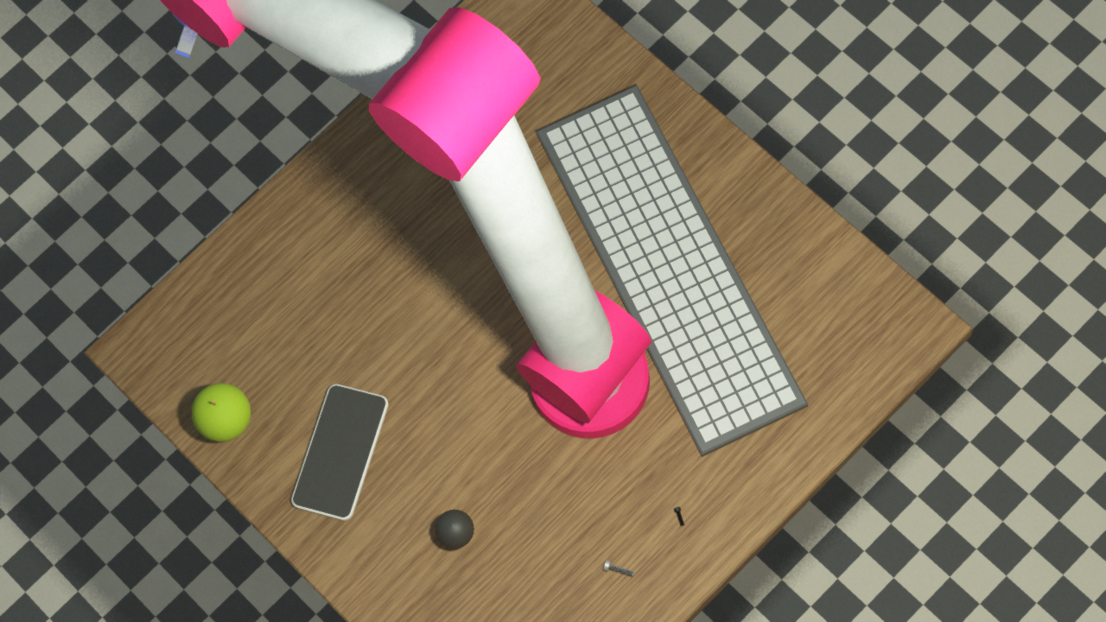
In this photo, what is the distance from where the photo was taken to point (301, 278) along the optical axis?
2553 millimetres

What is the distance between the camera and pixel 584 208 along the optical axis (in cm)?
253.5

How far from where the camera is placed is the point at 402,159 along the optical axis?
8.502ft

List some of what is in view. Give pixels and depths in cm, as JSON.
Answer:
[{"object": "ball", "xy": [454, 529], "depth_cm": 239.4}, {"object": "phone", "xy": [340, 452], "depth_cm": 247.0}]

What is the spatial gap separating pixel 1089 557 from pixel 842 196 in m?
0.646

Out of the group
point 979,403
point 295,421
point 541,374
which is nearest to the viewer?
point 541,374

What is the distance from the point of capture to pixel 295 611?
3.197 meters

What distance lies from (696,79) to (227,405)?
1.222 meters

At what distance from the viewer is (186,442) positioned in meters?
2.499

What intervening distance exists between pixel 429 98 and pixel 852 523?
59.41 inches

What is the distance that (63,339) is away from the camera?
3370 millimetres

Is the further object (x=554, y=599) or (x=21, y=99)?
(x=21, y=99)

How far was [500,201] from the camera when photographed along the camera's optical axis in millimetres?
1989

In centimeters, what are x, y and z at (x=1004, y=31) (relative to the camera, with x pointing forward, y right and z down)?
(340.0, 69.2, -42.8)

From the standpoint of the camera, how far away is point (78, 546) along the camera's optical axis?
3259 millimetres

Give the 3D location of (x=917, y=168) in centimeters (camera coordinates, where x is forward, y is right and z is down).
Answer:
(333.8, 54.8, -21.4)

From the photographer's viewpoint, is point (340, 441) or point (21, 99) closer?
point (340, 441)

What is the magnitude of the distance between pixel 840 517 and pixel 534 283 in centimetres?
116.3
